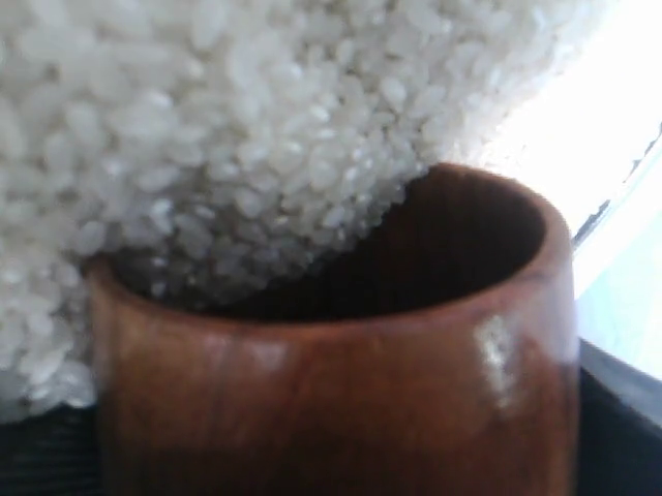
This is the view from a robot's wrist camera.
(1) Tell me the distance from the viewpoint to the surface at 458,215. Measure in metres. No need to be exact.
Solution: 0.10m
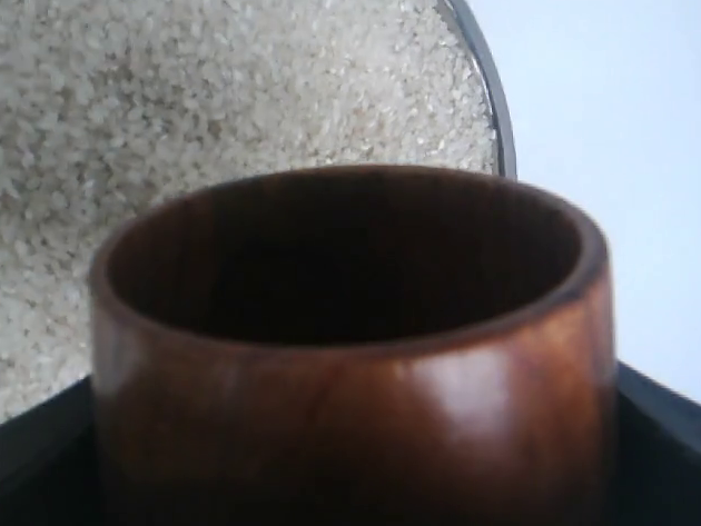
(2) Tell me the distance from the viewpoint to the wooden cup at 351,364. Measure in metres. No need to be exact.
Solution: 0.06m
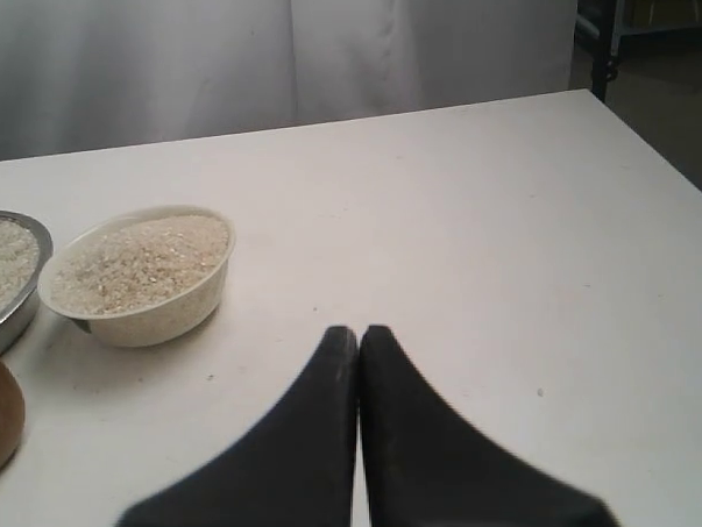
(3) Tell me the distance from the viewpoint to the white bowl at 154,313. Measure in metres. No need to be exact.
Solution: 0.33m
